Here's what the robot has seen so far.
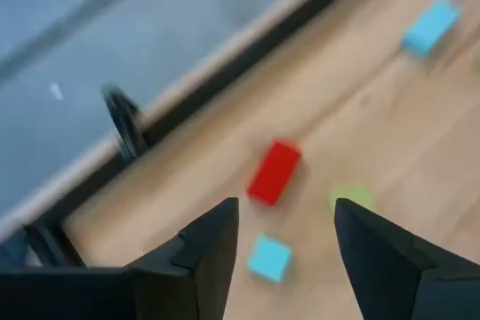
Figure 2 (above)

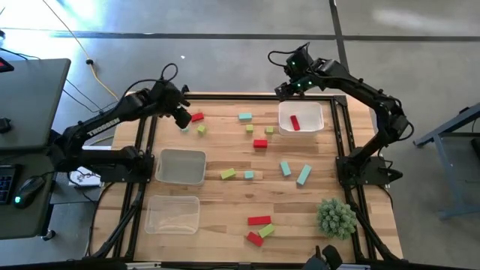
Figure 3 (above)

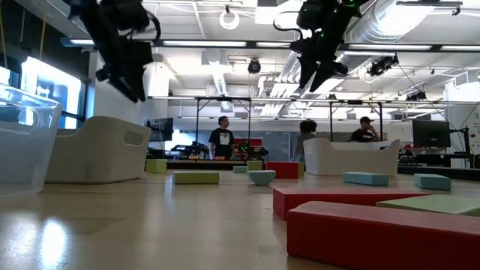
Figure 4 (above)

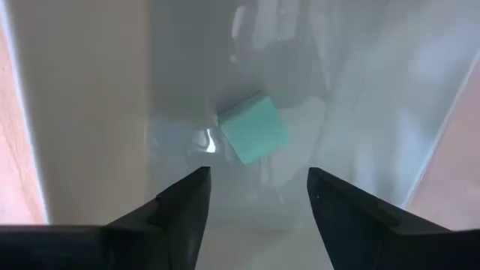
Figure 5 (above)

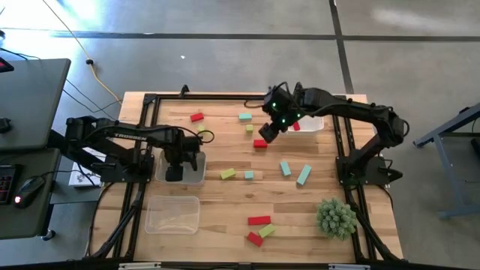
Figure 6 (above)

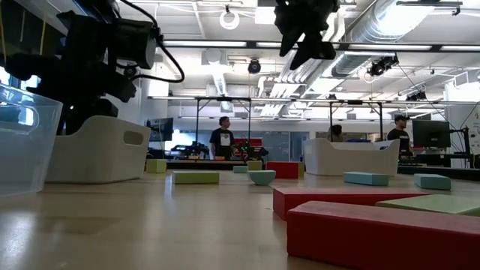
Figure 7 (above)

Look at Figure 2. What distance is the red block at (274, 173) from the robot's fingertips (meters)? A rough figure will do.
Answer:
Roughly 0.15 meters.
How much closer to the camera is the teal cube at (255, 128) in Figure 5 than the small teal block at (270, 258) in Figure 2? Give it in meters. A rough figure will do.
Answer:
0.12 meters.
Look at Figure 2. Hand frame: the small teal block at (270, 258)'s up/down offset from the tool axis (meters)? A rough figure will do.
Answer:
0.10 meters down.
